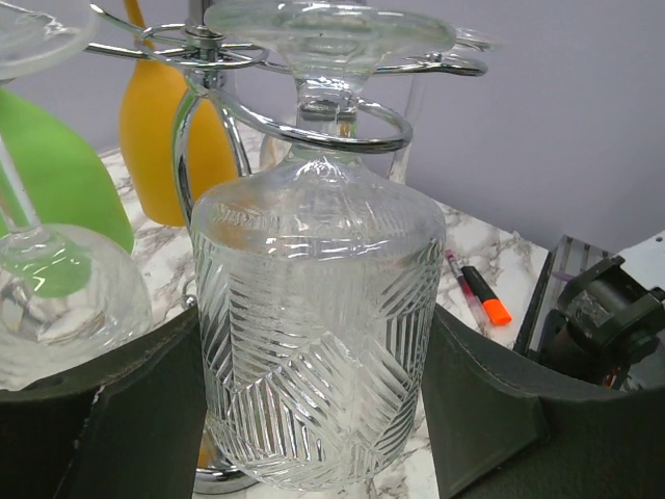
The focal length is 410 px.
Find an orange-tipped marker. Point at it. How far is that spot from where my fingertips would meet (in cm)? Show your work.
Where the fingertips would meet: at (317, 306), depth ≈ 14.9 cm
Orange-tipped marker: at (500, 317), depth ≈ 52.3 cm
Forward = object depth − fingertip depth = 52.3 − 14.9 = 37.4 cm
Right of the fingertips ≈ 21.9 cm
Down from the fingertips ≈ 6.2 cm
Distance = √(forward² + right² + down²) = √(37.4² + 21.9² + 6.2²) = 43.8 cm
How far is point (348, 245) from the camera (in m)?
0.081
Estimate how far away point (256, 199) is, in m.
0.087
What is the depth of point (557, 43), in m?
0.573
